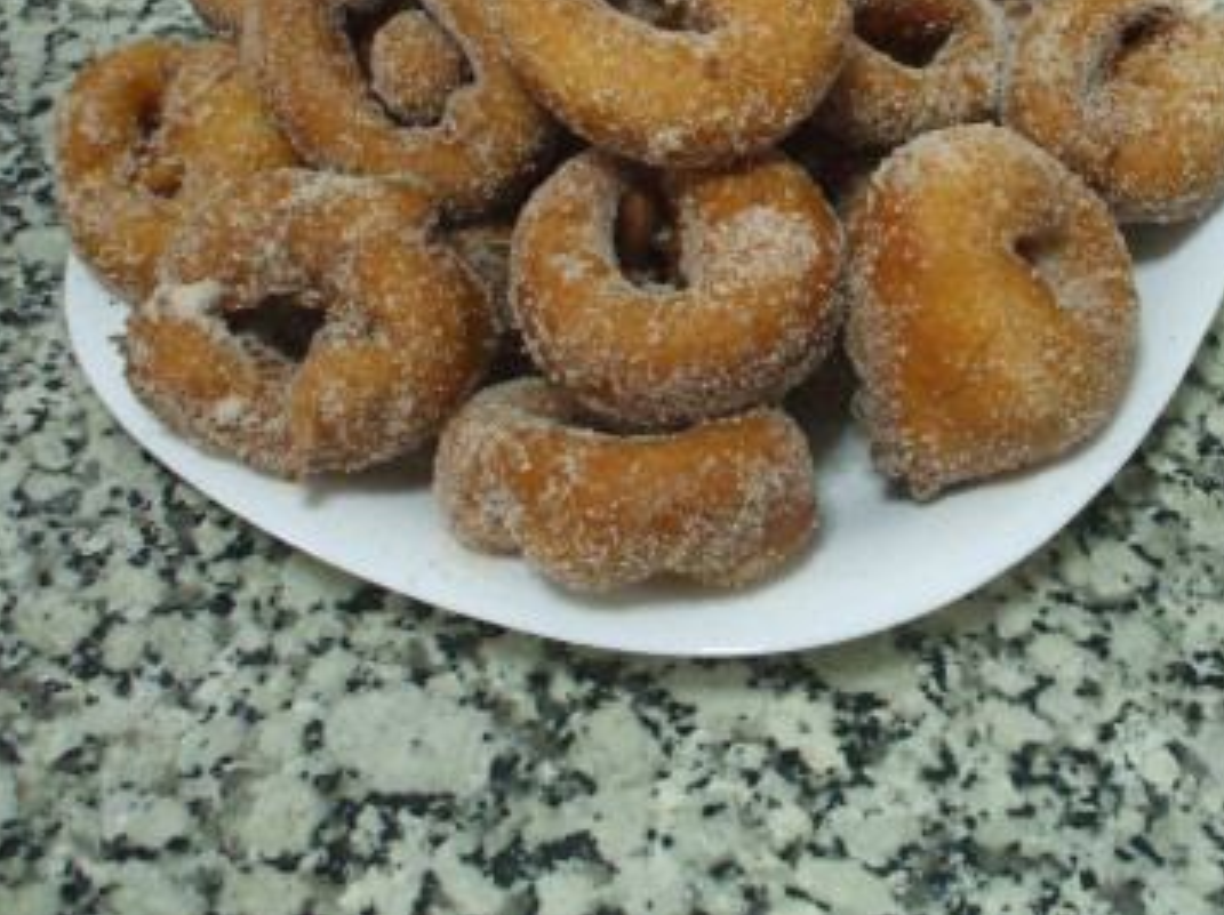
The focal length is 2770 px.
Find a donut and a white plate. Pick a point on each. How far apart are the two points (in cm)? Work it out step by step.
Donut: pixel (622, 491), depth ≈ 56.6 cm
White plate: pixel (786, 608), depth ≈ 57.5 cm
Gap across the image ≈ 4.2 cm
Depth gap = 57.5 - 56.6 = 0.9 cm
Straight-line distance = √(gap across the image² + depth gap²) = √(4.2² + 0.9²) = 4.3 cm
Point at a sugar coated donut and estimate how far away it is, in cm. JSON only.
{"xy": [985, 310], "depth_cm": 58.9}
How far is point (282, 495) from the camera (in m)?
0.595
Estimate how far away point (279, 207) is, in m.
0.607
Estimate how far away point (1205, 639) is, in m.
0.606
